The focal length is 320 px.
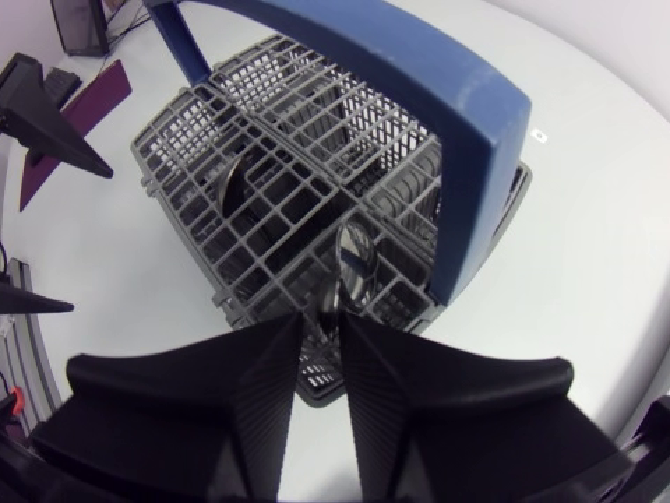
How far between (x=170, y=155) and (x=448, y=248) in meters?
0.17

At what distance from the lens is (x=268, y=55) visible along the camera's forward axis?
195mm

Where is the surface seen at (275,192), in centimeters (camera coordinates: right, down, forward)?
(-2.9, -2.9, 15.3)

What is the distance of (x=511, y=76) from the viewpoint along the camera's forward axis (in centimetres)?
30.6

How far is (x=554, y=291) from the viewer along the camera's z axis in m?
0.22

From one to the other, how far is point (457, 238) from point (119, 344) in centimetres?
33.1

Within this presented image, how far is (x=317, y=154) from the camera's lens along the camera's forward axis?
0.15 meters

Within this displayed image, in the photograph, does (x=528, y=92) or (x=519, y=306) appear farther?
(x=528, y=92)

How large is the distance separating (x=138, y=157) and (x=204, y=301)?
14.0cm

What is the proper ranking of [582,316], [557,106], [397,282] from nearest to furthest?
[397,282], [582,316], [557,106]

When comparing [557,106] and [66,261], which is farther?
[66,261]

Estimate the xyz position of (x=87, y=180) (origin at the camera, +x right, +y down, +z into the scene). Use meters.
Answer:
(-0.376, -0.102, 0.366)

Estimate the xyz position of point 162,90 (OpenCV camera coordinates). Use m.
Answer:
(-0.277, -0.258, 0.409)

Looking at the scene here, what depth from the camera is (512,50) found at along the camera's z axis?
0.32 metres

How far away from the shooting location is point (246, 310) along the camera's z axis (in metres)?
0.13

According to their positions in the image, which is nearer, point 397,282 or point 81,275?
point 397,282

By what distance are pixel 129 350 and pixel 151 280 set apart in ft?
0.25

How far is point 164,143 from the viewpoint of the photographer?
17.9 cm

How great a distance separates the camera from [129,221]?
0.32 metres

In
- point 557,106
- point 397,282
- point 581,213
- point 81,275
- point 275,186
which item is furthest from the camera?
point 81,275

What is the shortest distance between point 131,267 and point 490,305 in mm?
347

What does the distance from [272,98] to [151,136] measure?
9.0cm

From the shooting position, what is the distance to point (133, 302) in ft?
0.91
